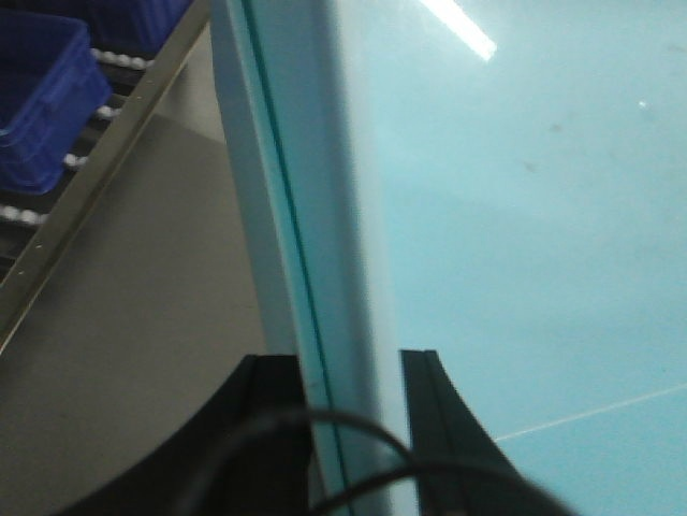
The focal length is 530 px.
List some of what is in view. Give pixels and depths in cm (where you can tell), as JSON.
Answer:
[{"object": "pale blue bin", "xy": [516, 215], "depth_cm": 18.8}, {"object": "black cable", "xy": [267, 423]}]

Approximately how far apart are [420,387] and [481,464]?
0.019m

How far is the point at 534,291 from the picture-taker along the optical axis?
0.198m

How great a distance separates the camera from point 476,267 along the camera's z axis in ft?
0.632

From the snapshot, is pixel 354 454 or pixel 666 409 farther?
pixel 666 409

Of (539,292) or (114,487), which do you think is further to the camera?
(539,292)

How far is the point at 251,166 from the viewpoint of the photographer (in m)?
0.159

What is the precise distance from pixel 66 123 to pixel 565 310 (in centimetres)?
98.6

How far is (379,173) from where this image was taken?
0.566 feet

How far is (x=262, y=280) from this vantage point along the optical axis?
164 millimetres

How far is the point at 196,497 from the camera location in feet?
0.223

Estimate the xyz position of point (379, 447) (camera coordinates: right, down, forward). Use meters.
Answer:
(0.007, 0.032, 0.081)

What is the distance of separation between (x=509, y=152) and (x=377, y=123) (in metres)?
0.048

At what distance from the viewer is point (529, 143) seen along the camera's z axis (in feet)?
0.599

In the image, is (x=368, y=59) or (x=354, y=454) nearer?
(x=354, y=454)

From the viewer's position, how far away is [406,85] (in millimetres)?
165

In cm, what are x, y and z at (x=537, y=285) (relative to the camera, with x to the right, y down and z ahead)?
(7.6, 1.9, 19.7)

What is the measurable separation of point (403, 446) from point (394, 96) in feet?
0.374
